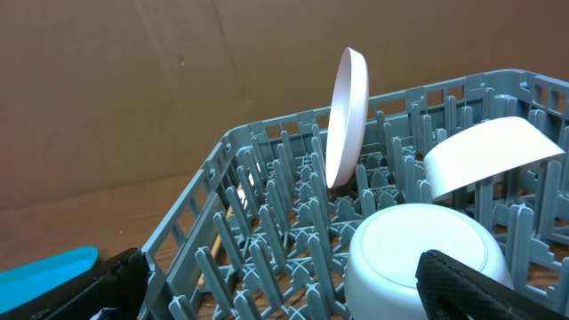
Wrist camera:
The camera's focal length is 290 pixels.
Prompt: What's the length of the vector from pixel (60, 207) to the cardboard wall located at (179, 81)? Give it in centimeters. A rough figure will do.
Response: 46 cm

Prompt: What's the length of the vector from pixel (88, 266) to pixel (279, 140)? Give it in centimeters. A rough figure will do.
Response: 36 cm

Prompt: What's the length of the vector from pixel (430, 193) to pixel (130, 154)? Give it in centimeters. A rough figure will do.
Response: 64 cm

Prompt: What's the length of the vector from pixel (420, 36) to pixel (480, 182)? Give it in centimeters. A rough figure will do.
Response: 36 cm

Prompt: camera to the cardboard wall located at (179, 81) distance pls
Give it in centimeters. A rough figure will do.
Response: 59 cm

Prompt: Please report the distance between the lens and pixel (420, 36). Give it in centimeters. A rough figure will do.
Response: 52 cm

